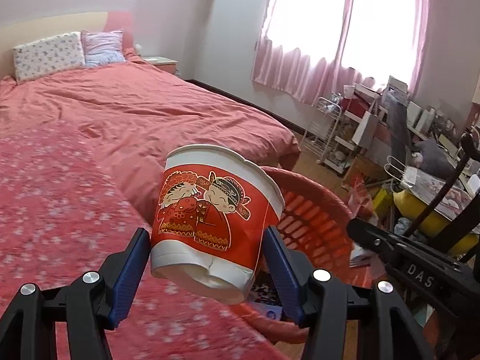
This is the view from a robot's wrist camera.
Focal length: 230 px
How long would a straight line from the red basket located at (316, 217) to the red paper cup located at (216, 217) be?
34.2cm
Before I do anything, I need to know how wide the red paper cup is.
5.9cm
